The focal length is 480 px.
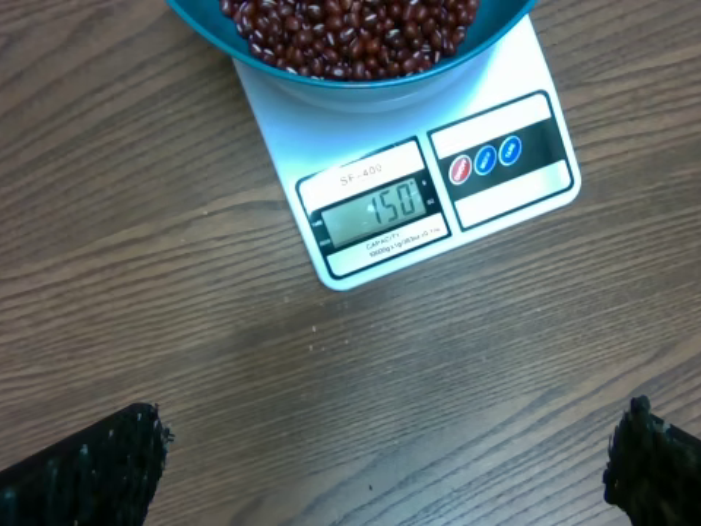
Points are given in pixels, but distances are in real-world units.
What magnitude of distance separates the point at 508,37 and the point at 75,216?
0.252m

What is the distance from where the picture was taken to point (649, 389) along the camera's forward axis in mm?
264

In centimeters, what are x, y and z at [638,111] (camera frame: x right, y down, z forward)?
(16.8, -8.8, 26.1)

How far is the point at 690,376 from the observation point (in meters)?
0.263

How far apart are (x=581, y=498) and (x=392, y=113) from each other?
246 millimetres

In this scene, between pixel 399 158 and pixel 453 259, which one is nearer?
pixel 399 158

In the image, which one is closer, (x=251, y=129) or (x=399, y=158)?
(x=399, y=158)

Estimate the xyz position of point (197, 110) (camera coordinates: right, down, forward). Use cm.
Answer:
(-8.3, -8.4, 27.0)

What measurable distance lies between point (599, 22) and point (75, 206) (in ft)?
1.028

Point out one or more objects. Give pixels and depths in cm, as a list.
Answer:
- scale (292,135): 24.5 cm
- bowl (364,85): 17.3 cm

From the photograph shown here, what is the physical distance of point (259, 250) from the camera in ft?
0.887

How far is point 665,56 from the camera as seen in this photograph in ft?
0.851

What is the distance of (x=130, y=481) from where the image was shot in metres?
0.088

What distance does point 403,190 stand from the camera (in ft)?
0.815

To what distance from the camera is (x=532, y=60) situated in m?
0.240

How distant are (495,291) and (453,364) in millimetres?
48

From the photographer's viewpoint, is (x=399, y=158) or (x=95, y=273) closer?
(x=399, y=158)

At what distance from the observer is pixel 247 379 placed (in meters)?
0.272
